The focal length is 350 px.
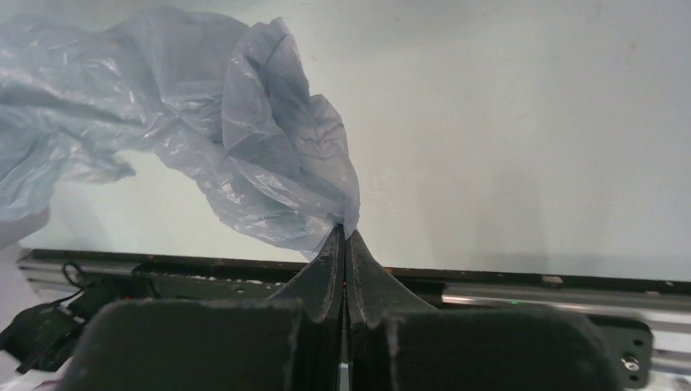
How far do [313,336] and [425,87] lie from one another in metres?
0.258

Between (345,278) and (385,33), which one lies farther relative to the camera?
(385,33)

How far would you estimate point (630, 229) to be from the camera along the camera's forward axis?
258mm

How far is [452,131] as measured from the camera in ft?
0.907

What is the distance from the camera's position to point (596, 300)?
285 mm

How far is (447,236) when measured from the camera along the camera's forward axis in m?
0.318

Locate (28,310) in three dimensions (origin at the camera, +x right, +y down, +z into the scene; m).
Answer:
(-0.445, 0.160, 0.484)

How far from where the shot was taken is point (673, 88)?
0.708ft

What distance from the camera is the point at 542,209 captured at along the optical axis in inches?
10.88

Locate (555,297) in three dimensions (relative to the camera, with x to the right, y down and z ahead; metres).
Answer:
(0.175, 0.086, 0.295)

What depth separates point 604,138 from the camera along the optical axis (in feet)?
0.789

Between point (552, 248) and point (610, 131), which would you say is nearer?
point (610, 131)

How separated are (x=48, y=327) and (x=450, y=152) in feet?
1.863

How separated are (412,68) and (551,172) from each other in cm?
13.1

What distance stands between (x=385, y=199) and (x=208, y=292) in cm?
31.9

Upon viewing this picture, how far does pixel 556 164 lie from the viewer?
0.258 meters

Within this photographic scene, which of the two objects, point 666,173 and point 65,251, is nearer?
point 666,173
